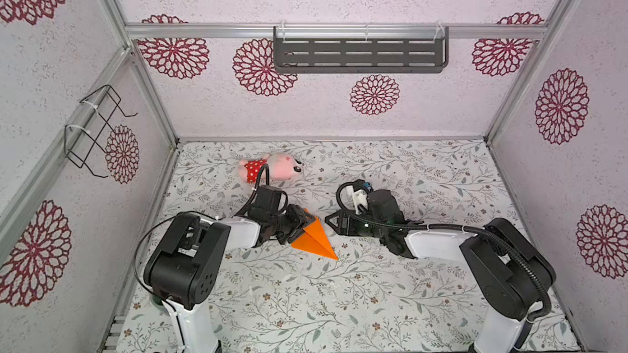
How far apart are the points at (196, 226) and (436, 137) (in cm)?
98.0
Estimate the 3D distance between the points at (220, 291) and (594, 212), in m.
0.963
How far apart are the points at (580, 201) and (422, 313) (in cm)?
50.3
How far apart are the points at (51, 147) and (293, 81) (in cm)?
67.3
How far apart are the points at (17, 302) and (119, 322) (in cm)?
27.5
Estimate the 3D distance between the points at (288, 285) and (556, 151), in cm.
84.6
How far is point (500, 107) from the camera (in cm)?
117.5
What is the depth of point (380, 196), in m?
0.762
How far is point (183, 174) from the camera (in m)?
1.146
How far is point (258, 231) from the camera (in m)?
0.731
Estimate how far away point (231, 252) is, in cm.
95.5
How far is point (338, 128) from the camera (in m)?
1.267
